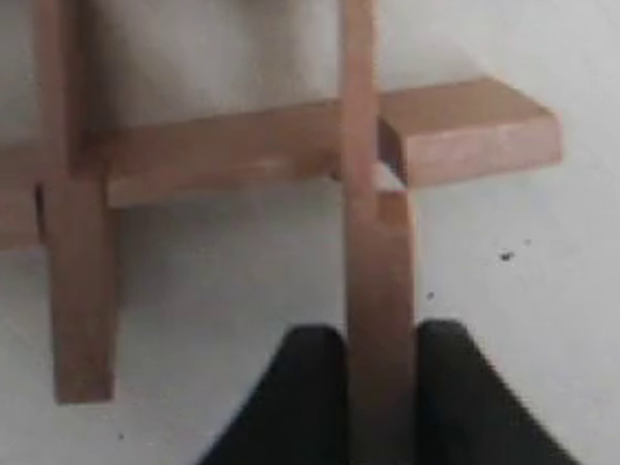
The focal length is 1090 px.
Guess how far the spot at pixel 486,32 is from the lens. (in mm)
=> 140
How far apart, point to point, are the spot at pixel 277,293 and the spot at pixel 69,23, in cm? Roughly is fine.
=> 5
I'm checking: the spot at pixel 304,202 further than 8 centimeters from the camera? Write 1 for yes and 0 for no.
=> 1
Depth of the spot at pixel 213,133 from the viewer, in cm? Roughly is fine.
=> 13
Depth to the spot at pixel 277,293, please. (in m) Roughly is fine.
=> 0.15
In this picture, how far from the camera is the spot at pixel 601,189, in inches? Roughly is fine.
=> 6
